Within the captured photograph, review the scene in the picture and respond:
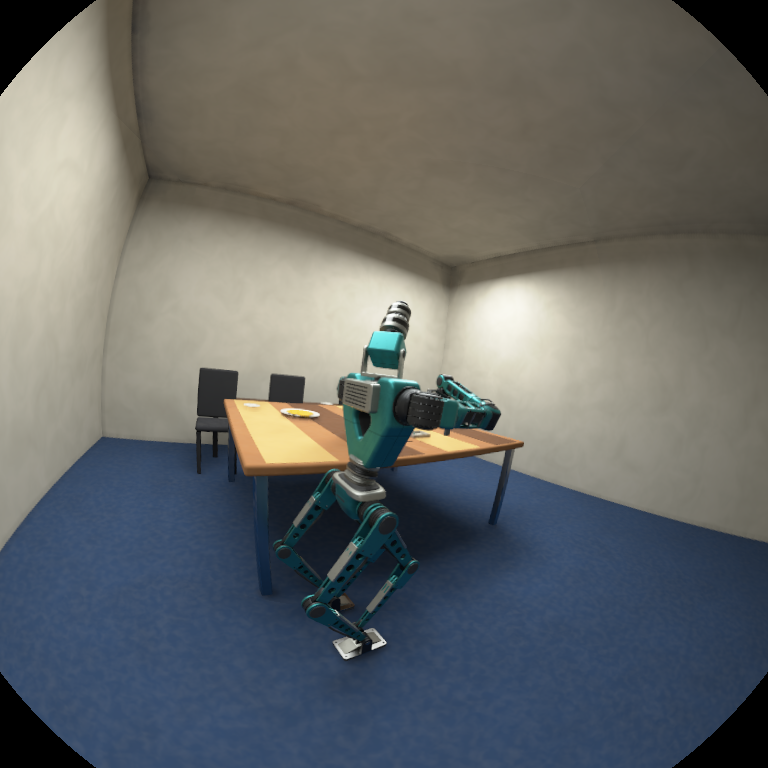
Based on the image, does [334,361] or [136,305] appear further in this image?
[334,361]

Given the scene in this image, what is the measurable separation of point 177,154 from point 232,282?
1.793 m

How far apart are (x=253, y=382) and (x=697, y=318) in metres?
5.357

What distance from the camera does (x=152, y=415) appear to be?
8.755ft

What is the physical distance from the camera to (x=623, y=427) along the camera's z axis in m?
2.520

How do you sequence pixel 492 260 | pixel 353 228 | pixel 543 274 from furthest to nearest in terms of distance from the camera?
1. pixel 492 260
2. pixel 353 228
3. pixel 543 274

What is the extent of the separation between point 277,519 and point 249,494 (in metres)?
0.456

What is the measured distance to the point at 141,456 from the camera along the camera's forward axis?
2.190 m

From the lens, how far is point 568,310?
3.207 metres

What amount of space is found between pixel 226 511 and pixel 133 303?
8.683 feet

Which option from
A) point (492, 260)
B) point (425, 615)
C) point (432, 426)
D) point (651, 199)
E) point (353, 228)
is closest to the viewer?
point (432, 426)

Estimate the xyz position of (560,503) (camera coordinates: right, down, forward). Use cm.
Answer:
(191.3, 129.5, 254.8)

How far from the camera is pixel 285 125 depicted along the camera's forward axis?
5.788 feet

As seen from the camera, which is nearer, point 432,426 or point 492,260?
point 432,426

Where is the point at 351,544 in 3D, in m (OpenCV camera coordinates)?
(-0.097, 0.480, 0.771)

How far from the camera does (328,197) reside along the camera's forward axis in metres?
3.109

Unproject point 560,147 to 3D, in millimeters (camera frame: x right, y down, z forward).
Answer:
(1508, -2020, 1550)

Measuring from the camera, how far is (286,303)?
3.499 metres

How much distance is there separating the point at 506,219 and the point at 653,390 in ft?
8.922

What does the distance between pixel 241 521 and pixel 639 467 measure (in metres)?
3.938

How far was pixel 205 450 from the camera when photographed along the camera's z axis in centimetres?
286.8

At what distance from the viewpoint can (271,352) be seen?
3.470m

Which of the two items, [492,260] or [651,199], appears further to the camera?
[492,260]
